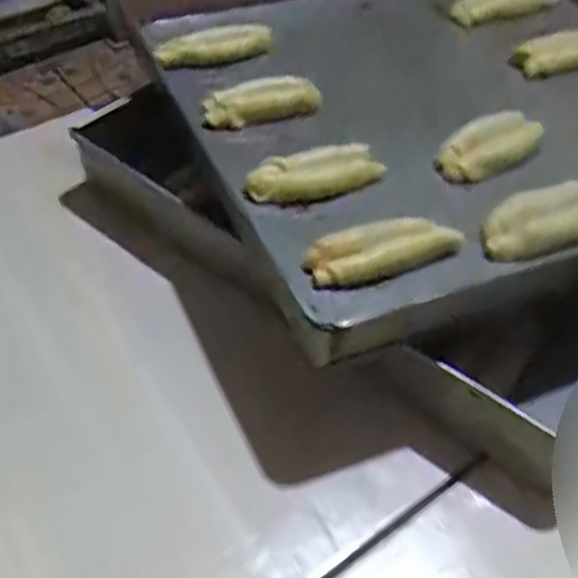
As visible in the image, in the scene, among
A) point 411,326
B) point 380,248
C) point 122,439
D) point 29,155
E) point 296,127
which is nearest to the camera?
point 411,326

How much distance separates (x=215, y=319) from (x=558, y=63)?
1.245 ft

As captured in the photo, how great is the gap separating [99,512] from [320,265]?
0.970 feet

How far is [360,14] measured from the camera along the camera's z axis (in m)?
0.767

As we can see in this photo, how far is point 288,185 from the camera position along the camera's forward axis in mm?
540

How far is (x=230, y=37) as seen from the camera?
677mm

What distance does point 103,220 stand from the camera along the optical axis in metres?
0.634

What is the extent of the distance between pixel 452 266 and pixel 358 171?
0.103 meters

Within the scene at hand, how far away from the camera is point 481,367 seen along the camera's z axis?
481 mm

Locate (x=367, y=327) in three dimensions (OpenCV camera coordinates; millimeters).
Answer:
(44, 22, 424)

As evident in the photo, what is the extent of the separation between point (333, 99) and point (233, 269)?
28.4cm

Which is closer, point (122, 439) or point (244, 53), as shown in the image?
point (122, 439)

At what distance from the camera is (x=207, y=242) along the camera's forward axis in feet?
1.888

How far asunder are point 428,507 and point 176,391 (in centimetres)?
25.4

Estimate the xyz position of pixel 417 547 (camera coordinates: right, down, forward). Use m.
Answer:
(0.074, 0.149, 0.427)

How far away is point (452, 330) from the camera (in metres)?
0.457

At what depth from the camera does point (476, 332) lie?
1.526 ft

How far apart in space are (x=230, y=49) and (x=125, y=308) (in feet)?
0.842

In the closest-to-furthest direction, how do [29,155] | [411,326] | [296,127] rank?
[411,326] < [29,155] < [296,127]

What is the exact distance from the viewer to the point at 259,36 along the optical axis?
703 millimetres

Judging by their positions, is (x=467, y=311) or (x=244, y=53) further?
(x=244, y=53)

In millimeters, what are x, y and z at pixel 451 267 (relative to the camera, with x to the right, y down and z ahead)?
(109, -14, 505)

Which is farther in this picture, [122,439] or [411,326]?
[122,439]
